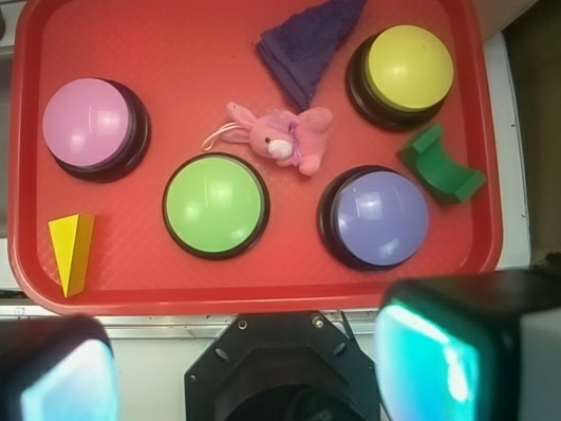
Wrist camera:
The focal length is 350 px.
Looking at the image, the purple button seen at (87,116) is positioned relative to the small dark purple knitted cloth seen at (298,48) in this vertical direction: down.
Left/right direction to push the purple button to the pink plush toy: right.
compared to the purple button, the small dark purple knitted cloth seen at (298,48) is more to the right in this shot.
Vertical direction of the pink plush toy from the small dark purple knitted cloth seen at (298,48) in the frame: down
